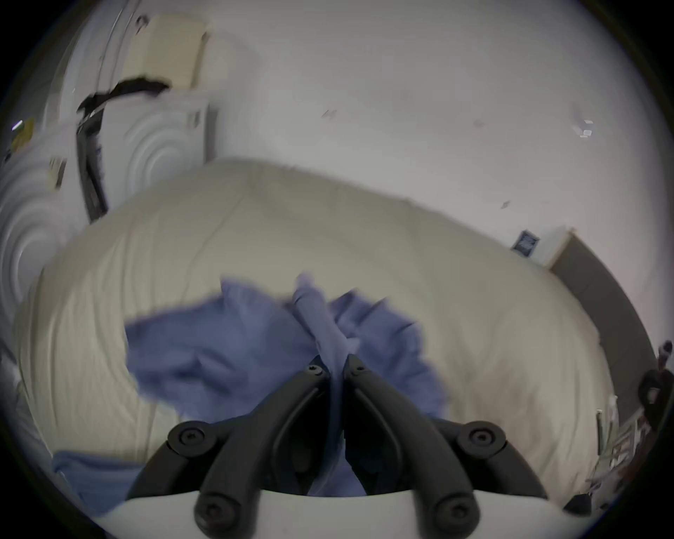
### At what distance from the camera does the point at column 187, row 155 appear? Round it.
64 centimetres

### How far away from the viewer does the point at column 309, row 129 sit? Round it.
76 centimetres

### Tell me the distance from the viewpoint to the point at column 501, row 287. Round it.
42 centimetres

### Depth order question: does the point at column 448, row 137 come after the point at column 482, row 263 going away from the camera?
yes

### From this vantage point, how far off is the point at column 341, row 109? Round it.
68 centimetres

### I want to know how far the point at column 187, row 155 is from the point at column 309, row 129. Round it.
58 centimetres

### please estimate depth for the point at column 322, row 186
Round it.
64 centimetres

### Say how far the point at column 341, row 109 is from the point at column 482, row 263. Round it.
82 centimetres

